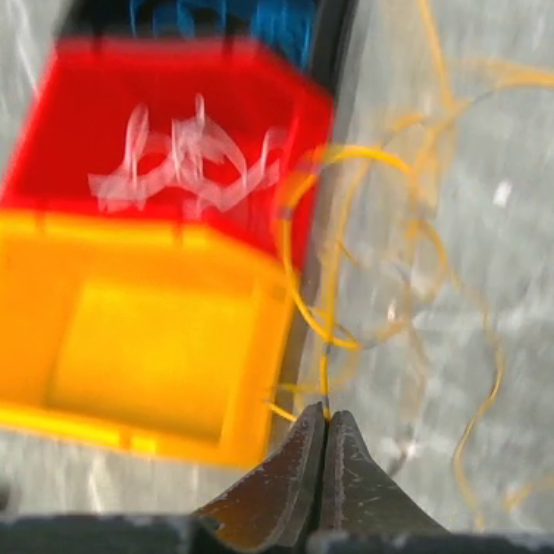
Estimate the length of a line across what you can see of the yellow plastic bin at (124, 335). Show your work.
Real size ≈ 12.2 cm
Opposite edges: (93, 442), (134, 223)
Apparent size = √((134 - 93)² + (442 - 223)²) = 223 px
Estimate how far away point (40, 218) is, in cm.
33.1
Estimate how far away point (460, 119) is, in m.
0.396
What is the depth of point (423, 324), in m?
0.361
